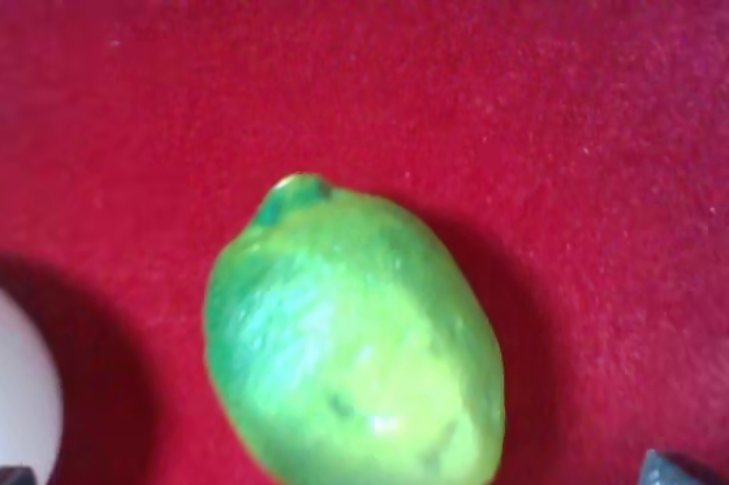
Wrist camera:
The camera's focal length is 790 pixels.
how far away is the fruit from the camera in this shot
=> 155 mm
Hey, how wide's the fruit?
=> 75 mm
